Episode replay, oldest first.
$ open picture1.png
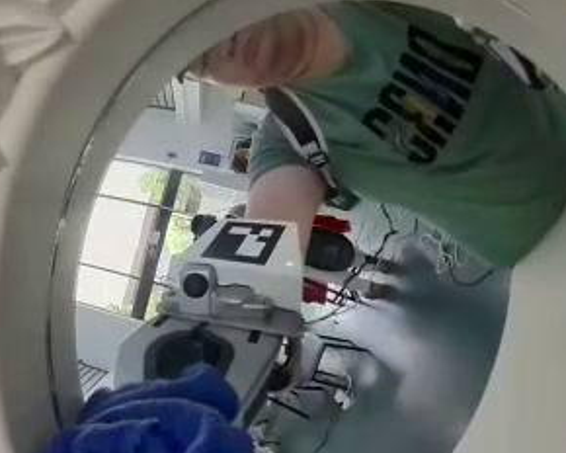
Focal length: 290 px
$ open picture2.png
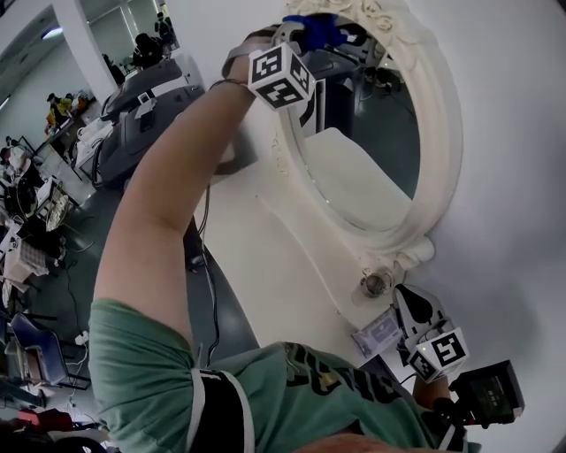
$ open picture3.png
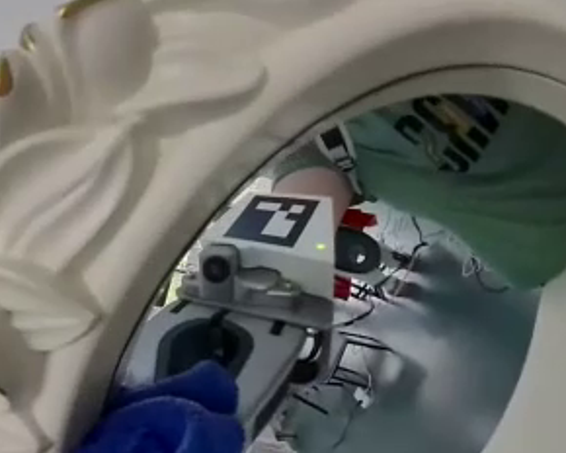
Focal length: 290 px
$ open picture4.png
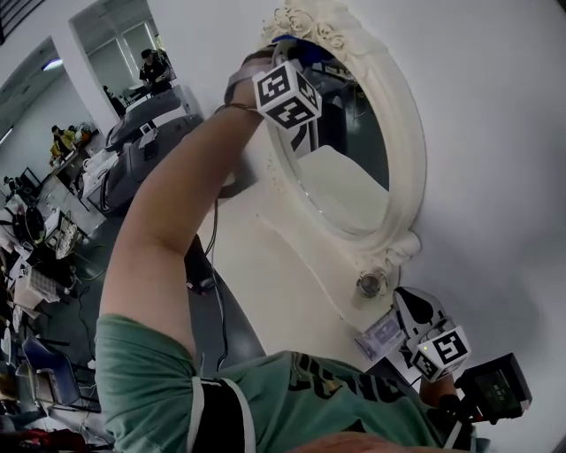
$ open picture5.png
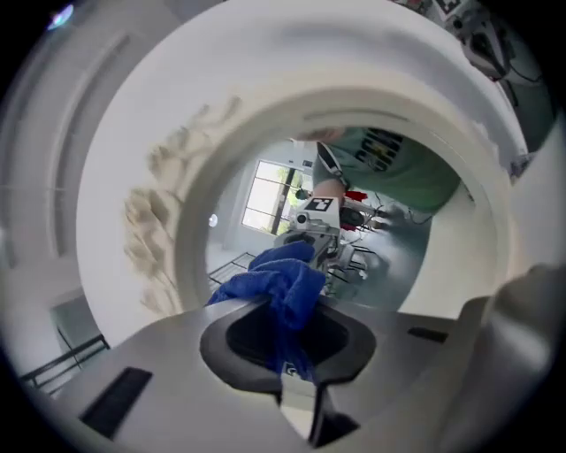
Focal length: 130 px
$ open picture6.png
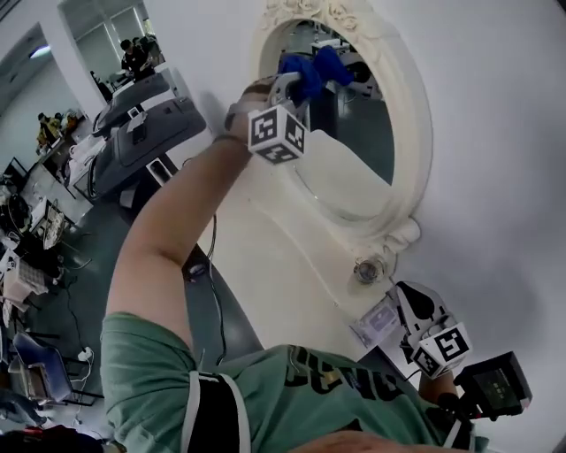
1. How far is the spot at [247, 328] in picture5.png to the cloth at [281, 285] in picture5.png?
In the real scene, the spot at [247, 328] in picture5.png and the cloth at [281, 285] in picture5.png are separated by 4 cm, point to point.
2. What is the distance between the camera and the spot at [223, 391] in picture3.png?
Seen from the camera, the spot at [223, 391] in picture3.png lies at a depth of 9 cm.
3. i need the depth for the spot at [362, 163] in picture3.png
The z-distance from the camera to the spot at [362, 163] in picture3.png is 63 cm.
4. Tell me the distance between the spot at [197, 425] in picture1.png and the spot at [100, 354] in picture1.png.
A string stretched from the spot at [197, 425] in picture1.png to the spot at [100, 354] in picture1.png would measure 530 cm.
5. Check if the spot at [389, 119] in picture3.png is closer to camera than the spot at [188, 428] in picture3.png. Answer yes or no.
no
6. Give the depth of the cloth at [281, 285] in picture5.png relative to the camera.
The depth of the cloth at [281, 285] in picture5.png is 9 cm.
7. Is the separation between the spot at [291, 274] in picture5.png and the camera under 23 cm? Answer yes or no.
yes
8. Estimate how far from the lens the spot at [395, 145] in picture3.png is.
From where the picture was taken, the spot at [395, 145] in picture3.png is about 57 cm away.
